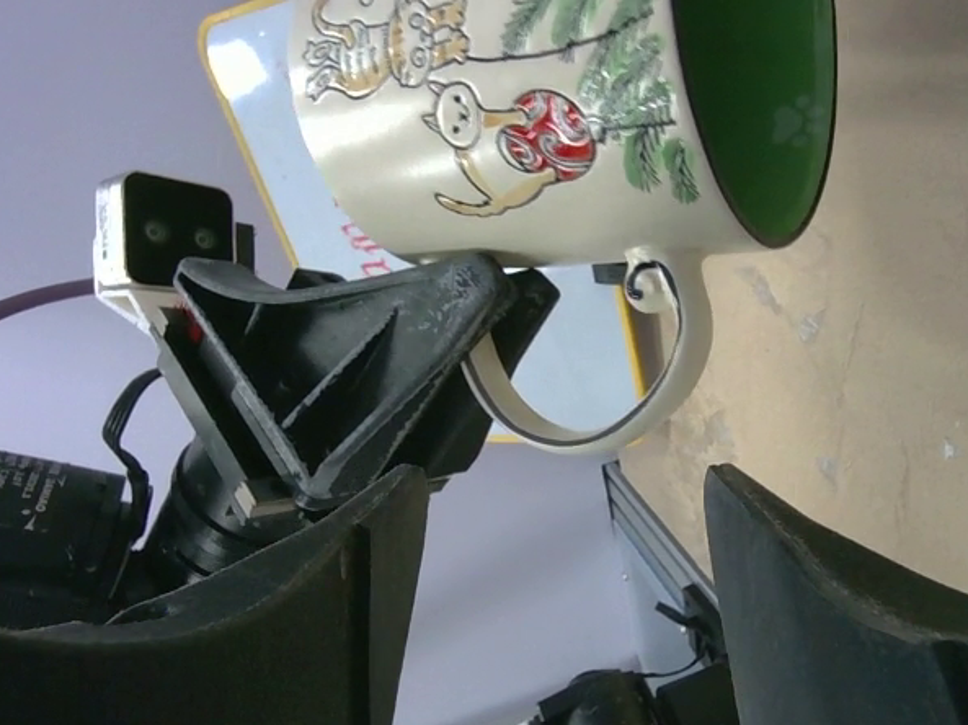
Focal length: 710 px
Still short of the cream flowered mug at (537, 131) after the jaws advance 130 mm straight ahead?
no
Where does the cream flowered mug at (537, 131) sit laterally compared with the fingertips? Use millimeters. No need to be exact.
left 6
